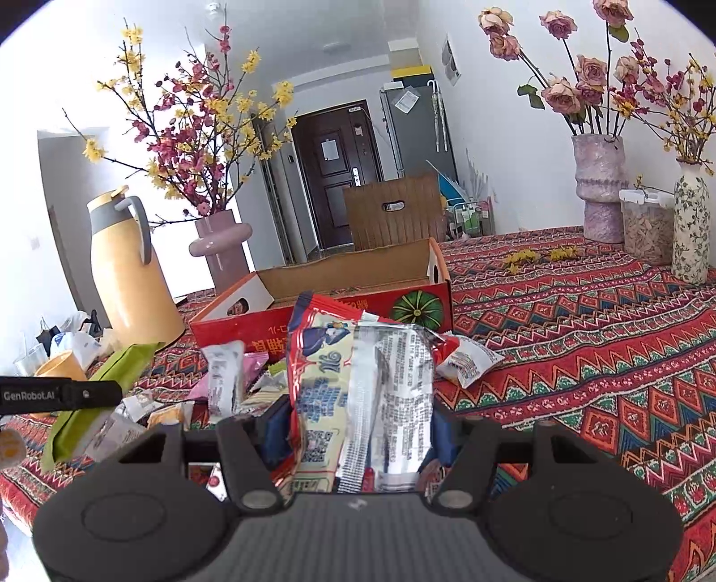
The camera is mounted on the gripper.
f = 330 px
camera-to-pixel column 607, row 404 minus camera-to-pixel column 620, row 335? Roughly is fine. About -74 millimetres
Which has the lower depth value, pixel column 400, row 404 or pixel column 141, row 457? Pixel column 141, row 457
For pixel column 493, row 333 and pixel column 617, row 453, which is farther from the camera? Pixel column 493, row 333
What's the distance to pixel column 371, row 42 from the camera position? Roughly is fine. About 2897 millimetres
